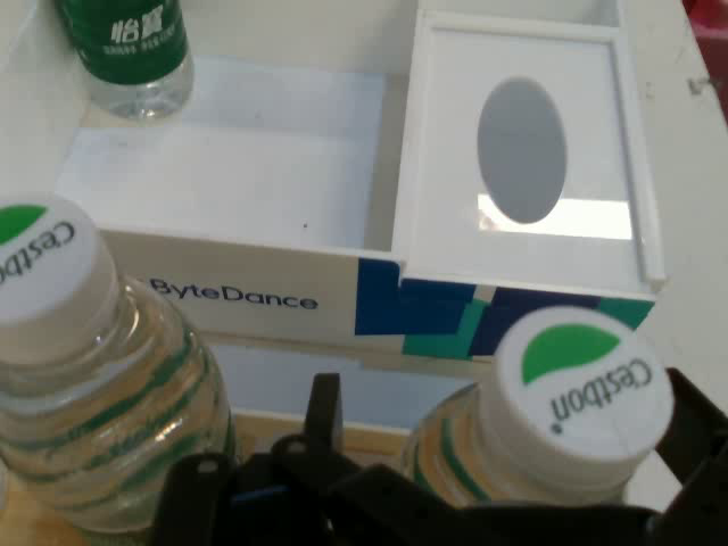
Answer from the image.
<question>Quick one: depth of the spot at [108, 387]?
a) 6.1 inches
b) 3.9 inches
c) 9.5 inches</question>
<answer>a</answer>
<question>I want to know how far the spot at [369, 170] is from the camera.
a) 52.0 inches
b) 15.7 inches
c) 94.8 inches
d) 28.5 inches</question>
<answer>b</answer>
<question>Compare the depth of the spot at [8, 90] and the spot at [245, 77]. Which is farther?
a) the spot at [8, 90]
b) the spot at [245, 77]</question>
<answer>b</answer>
